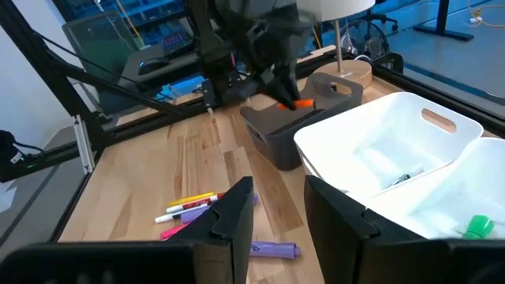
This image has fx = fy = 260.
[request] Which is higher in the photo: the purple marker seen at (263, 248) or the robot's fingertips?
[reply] The robot's fingertips are higher in the photo.
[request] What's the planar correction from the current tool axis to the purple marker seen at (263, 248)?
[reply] In the gripper's frame, pointing the fingers straight at the purple marker seen at (263, 248) calls for a shift of 0.3 centimetres to the left and 17.7 centimetres down.
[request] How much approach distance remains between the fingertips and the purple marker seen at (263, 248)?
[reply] The axial distance from the jaws to the purple marker seen at (263, 248) is 15.3 centimetres.
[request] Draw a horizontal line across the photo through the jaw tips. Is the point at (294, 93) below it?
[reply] No.
